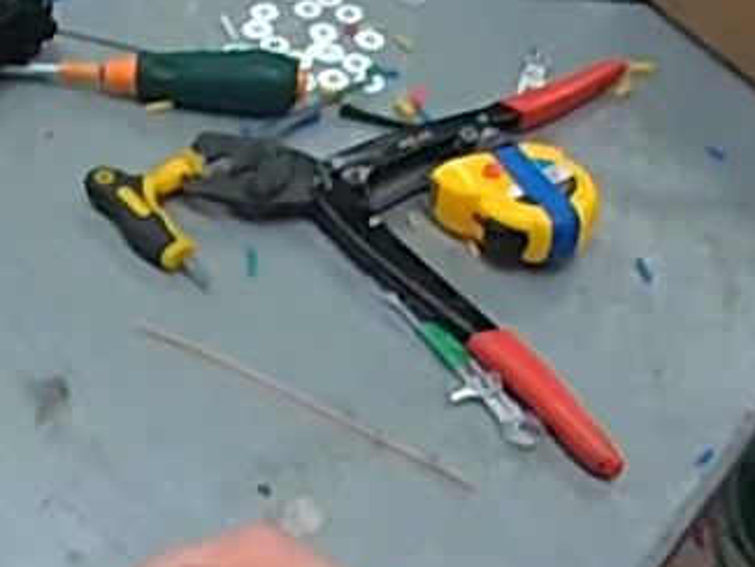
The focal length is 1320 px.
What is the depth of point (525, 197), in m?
0.656
